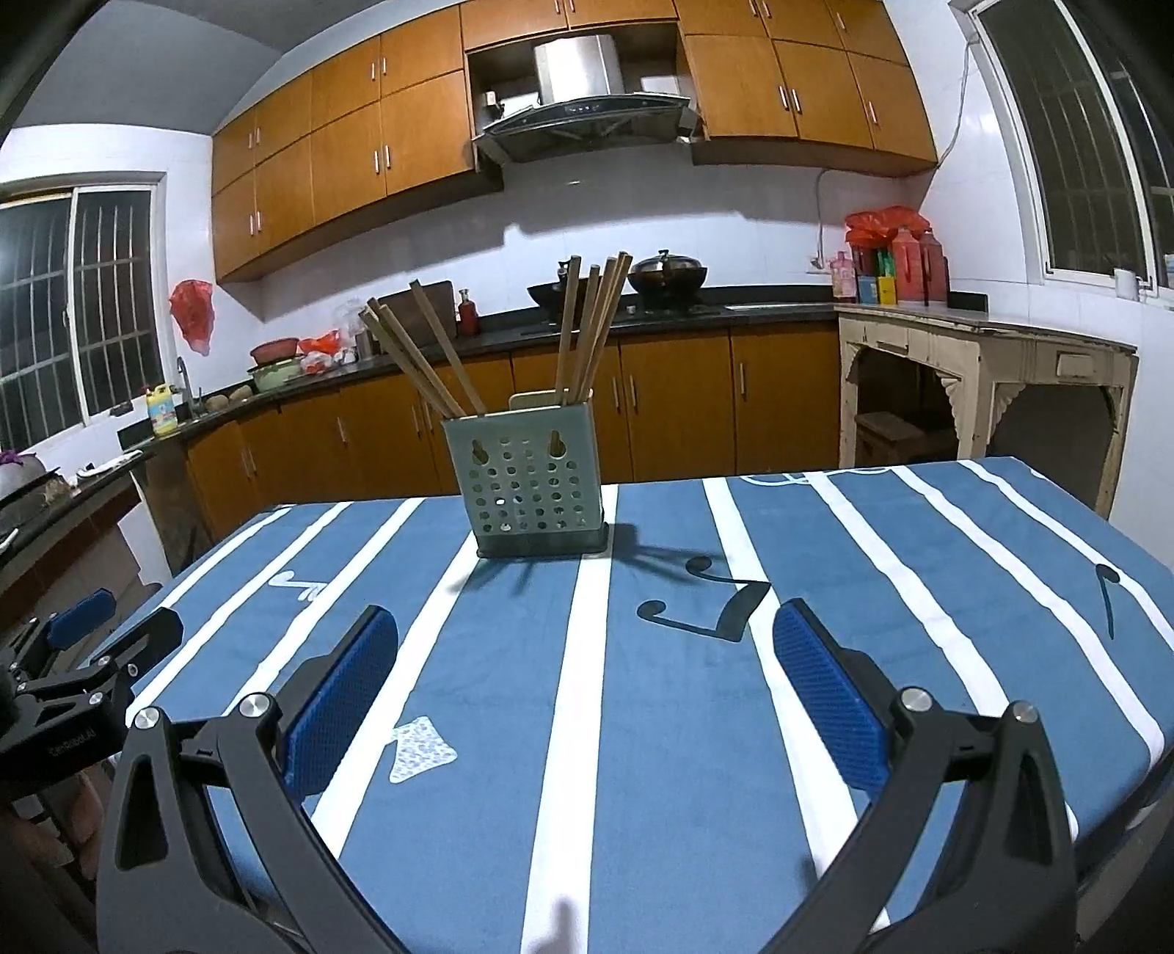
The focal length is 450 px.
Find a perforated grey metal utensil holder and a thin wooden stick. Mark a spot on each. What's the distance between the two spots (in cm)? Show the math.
Perforated grey metal utensil holder: at (532, 498), depth: about 40.7 cm
Thin wooden stick: at (569, 329), depth: about 32.3 cm
Offset across the image: about 13.3 cm
Depth offset = 40.7 - 32.3 = 8.4 cm
Straight-line distance = sqrt(offset across the image^2 + depth offset^2) = sqrt(13.3^2 + 8.4^2) = 15.7 cm
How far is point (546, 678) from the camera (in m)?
0.278
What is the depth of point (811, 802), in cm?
16.1
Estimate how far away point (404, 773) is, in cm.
20.5
